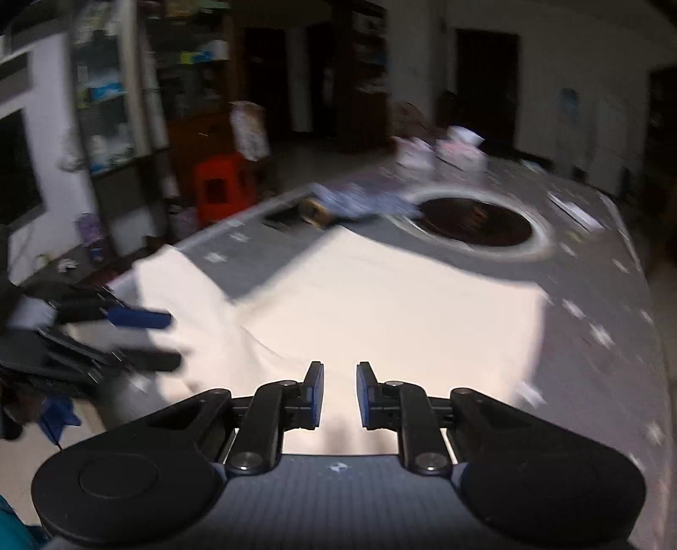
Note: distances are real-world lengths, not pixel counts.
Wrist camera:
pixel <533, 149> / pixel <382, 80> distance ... 2.42m
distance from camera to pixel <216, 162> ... 1.85m
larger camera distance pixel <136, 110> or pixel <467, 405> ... pixel <136, 110>
